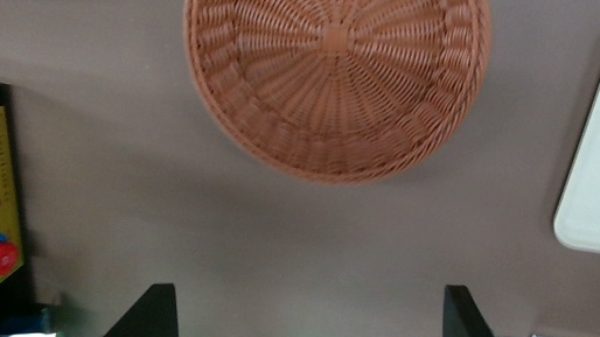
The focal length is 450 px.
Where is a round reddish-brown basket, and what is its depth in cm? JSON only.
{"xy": [337, 12], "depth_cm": 46.2}
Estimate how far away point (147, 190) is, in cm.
57.5
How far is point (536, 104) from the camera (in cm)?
48.8
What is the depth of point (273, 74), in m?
0.491
